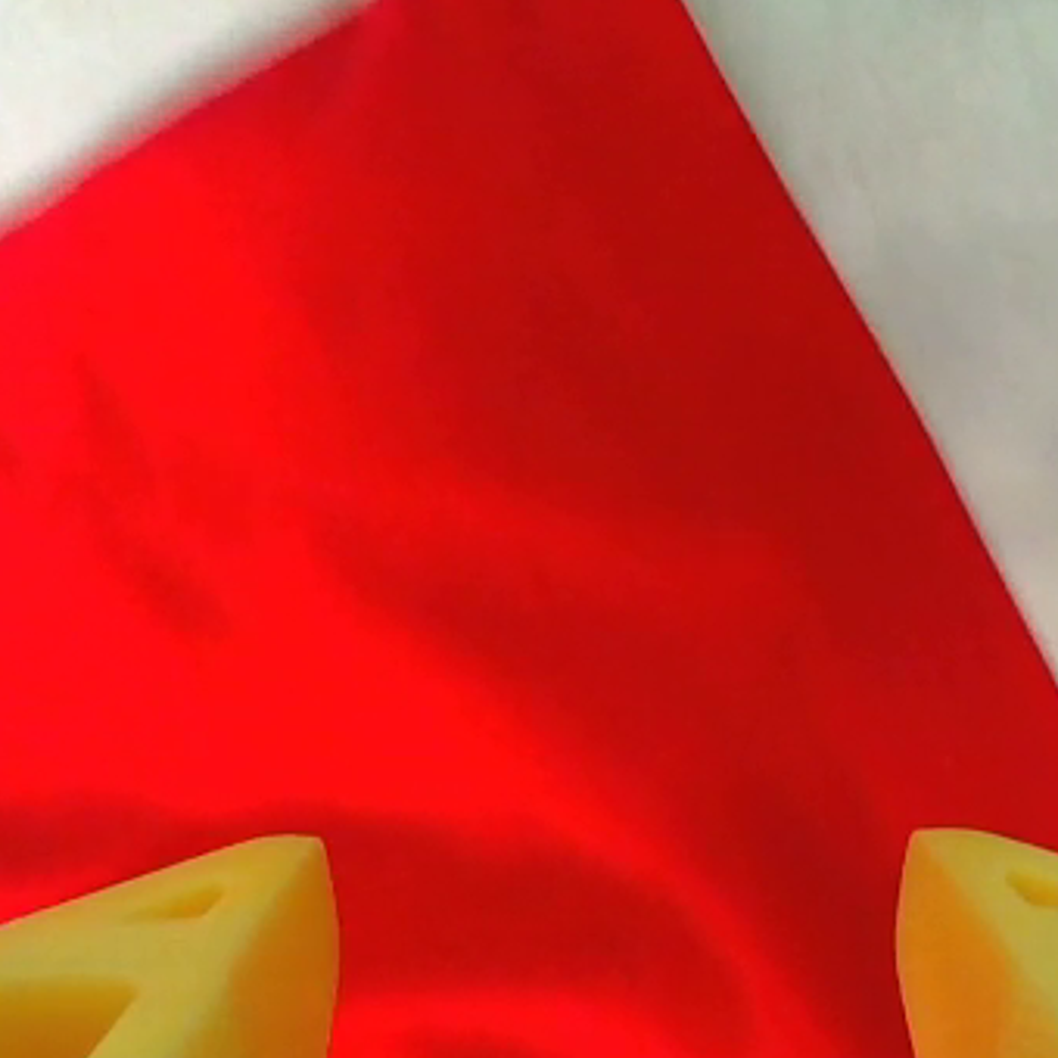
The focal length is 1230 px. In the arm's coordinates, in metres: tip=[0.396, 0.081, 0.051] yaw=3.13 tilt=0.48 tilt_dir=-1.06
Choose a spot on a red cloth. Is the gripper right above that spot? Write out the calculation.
Red cloth: at (415, 471)
Going straight down, the gripper lands at: (701, 752)
Error right in the image ≈ -0.031 m
Error up in the image ≈ 0.031 m
Image right, in the arm's axes = (cos(yaw), sin(yaw)) = (cos(3.13), sin(3.13)) = (-1.000, 0.012)
Image up, in the arm's axes = (-sin(yaw), cos(yaw)) = (-0.012, -1.000)
Move = error right · image right + error up · image up = -0.031 · (-1.000, 0.012) + 0.031 · (-0.012, -1.000) = (0.031, -0.031) m
New position = tip + move = (0.396, 0.081) + (0.031, -0.031) = (0.427, 0.050) m
Length of the move = √(0.031² + (-0.031)²) = 0.044 m
Lined up (within 0.02 m)? 0.044 ≥ 0.02, so no
